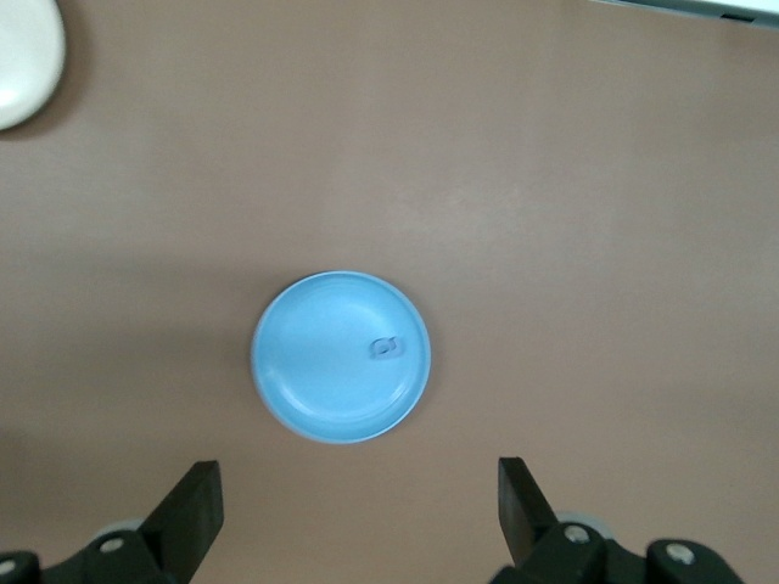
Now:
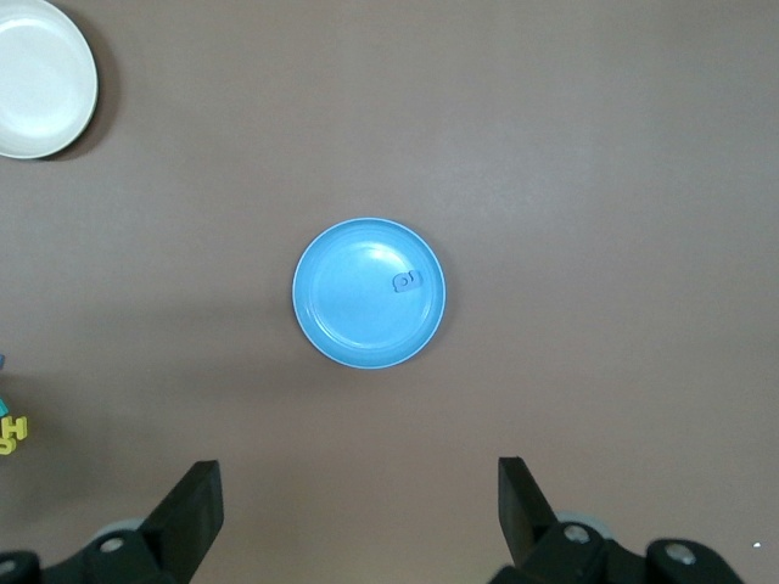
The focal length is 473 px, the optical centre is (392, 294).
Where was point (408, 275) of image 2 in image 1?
[390, 342]
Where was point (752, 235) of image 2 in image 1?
[760, 354]
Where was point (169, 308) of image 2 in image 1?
[106, 334]
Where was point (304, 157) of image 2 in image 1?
[294, 189]
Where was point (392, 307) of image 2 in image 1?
[366, 373]
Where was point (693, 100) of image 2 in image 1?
[722, 203]
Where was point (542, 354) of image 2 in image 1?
[522, 449]
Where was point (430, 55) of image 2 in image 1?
[454, 102]
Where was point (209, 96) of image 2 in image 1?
[196, 100]
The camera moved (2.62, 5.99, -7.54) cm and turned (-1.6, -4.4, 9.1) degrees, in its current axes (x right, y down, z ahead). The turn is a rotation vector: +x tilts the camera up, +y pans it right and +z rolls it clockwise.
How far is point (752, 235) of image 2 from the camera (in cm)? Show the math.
In image 1: (760, 354)
Lens distortion: small
Without the rotation = (760, 354) rotated by (1.6, 4.4, -9.1) degrees = (826, 279)
Disparity in x = 826 − 752 = 74 px
Pixels from centre = 826 − 392 = 434 px
Depth = (focal length × move right − pixels from centre × move ahead) ÷ disparity = (473 × 2.62 − 434 × (-7.54)) ÷ 74 = (1239.26 − (-3272.36)) ÷ 74 = 4511.62 ÷ 74 = 61.0 cm
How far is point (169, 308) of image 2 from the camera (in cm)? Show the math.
In image 1: (106, 334)
Lens distortion: small
Without the rotation = (106, 334) rotated by (1.6, 4.4, -9.1) degrees = (162, 359)
Disparity in y = 359 − 308 = 51 px
Pixels from centre = 359 − 294 = 65 px
Depth = (focal length × move down − pixels from centre × move ahead) ÷ disparity = (473 × 5.99 − 65 × (-7.54)) ÷ 51 = (2833.27 − (-490.1)) ÷ 51 = 3323.37 ÷ 51 = 65.2 cm
